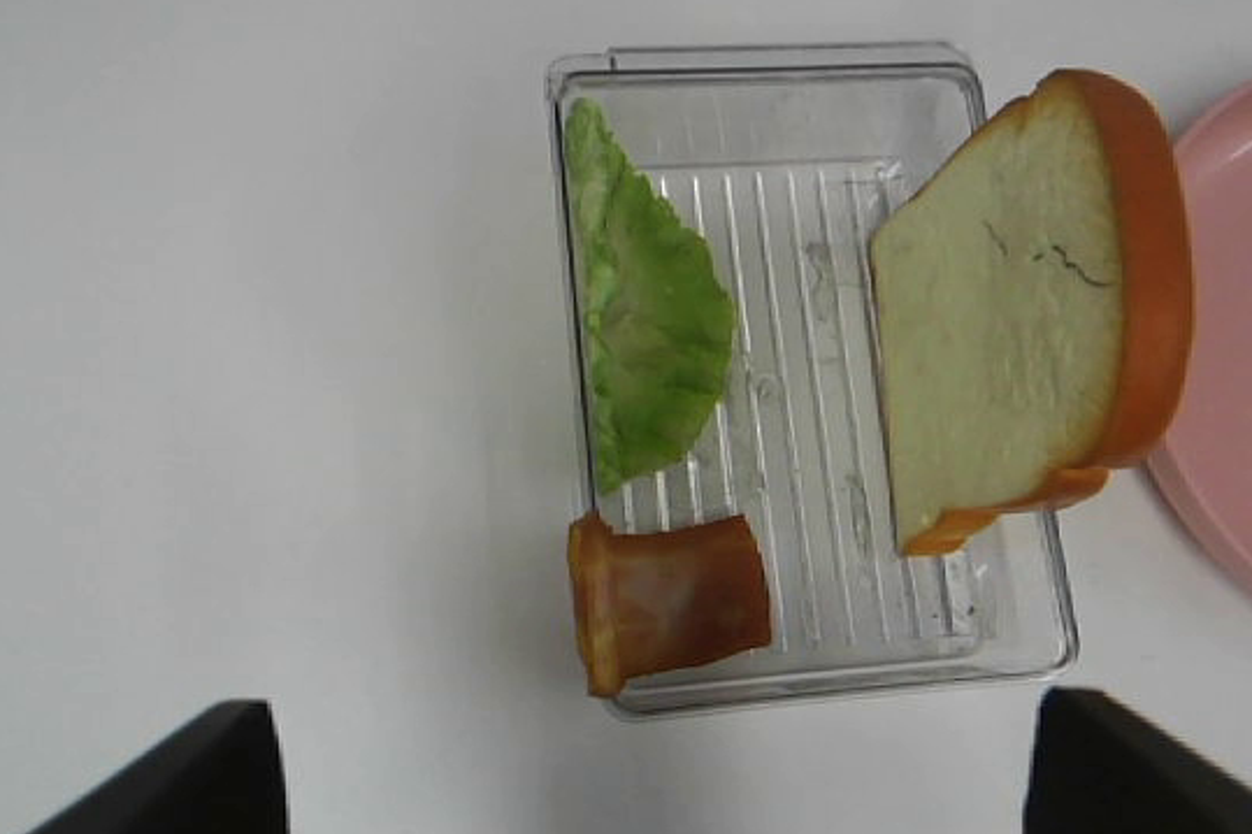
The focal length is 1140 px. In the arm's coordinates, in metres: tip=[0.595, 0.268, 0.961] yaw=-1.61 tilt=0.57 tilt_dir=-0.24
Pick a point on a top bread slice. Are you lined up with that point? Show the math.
Top bread slice: at (1032, 270)
Spot straight below the gripper: (536, 725)
Gap right in the picture ~ 0.113 m
Gap up in the picture ~ 0.114 m
Picture right, in the arm's axes = (cos(yaw), sin(yaw)) = (cos(-1.61), sin(-1.61)) = (-0.039, -0.999)
Picture up, in the arm's axes = (-sin(yaw), cos(yaw)) = (0.999, -0.039)
Move = gap right * picture right + gap up * picture up = 0.113 * (-0.039, -0.999) + 0.114 * (0.999, -0.039) = (0.109, -0.117) m
Target = tip + move = (0.595, 0.268) + (0.109, -0.117) = (0.704, 0.151) m
Length of the move = sqrt(0.109**2 + (-0.117)**2) = 0.160 m
Lined up (within 0.02 m)? 0.160 >= 0.02, so no
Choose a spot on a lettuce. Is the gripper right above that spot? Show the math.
Lettuce: at (653, 305)
Spot straight below the gripper: (536, 725)
Gap right in the picture ~ 0.033 m
Gap up in the picture ~ 0.133 m
Picture right, in the arm's axes = (cos(yaw), sin(yaw)) = (cos(-1.61), sin(-1.61)) = (-0.039, -0.999)
Picture up, in the arm's axes = (-sin(yaw), cos(yaw)) = (0.999, -0.039)
Move = gap right * picture right + gap up * picture up = 0.033 * (-0.039, -0.999) + 0.133 * (0.999, -0.039) = (0.132, -0.038) m
Target = tip + move = (0.595, 0.268) + (0.132, -0.038) = (0.727, 0.230) m
Length of the move = sqrt(0.132**2 + (-0.038)**2) = 0.137 m
Lined up (within 0.02 m)? 0.137 >= 0.02, so no
